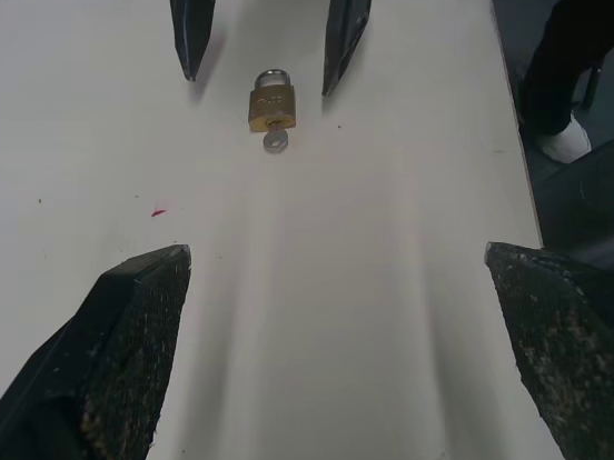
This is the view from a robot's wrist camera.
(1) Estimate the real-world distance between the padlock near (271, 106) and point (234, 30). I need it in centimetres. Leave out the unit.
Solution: 9
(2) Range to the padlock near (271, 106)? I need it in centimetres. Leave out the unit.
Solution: 22
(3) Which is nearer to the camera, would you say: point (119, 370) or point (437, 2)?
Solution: point (119, 370)
